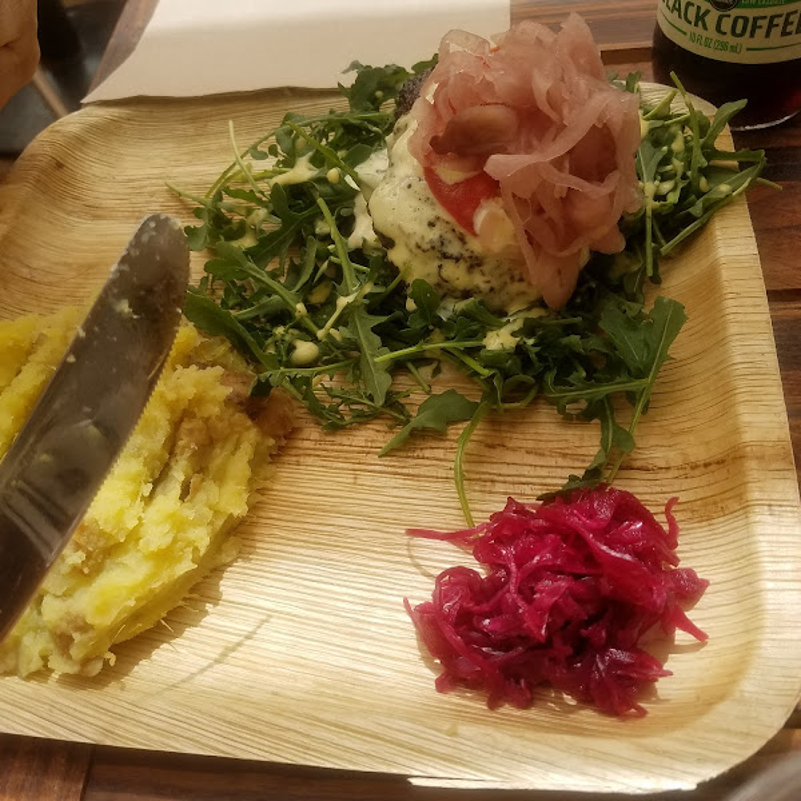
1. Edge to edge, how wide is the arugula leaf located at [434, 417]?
12 mm
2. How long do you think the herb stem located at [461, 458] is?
39 mm
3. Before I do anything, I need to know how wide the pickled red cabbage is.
75 mm
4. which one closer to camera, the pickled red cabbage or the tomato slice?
the pickled red cabbage
